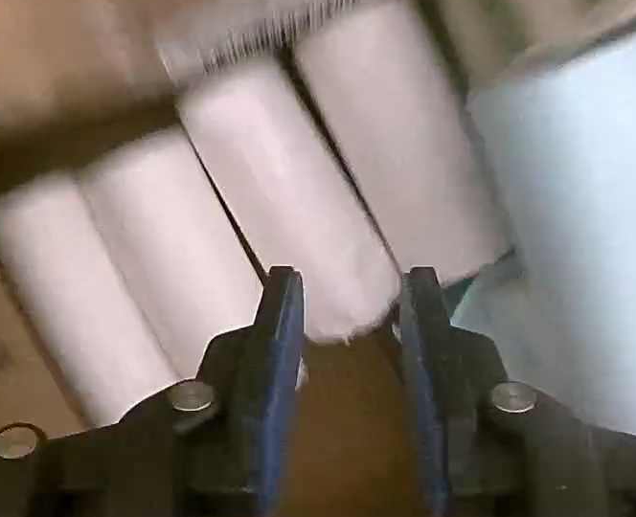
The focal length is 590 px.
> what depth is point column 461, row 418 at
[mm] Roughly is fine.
77 millimeters.
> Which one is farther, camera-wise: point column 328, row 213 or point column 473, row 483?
Point column 328, row 213.
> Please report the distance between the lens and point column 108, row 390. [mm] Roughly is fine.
235 millimeters.
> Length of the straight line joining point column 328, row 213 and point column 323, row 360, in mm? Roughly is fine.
69 millimeters.
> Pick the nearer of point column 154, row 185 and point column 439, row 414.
Point column 439, row 414.
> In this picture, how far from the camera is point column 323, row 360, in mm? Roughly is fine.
257 millimeters.
